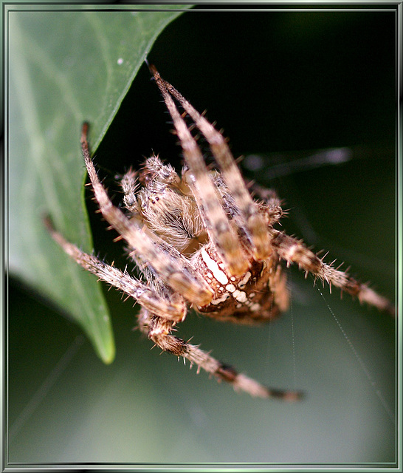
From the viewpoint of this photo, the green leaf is 42 mm away.
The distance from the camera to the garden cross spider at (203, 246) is 47 mm.
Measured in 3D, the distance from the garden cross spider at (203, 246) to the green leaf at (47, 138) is 15 mm.
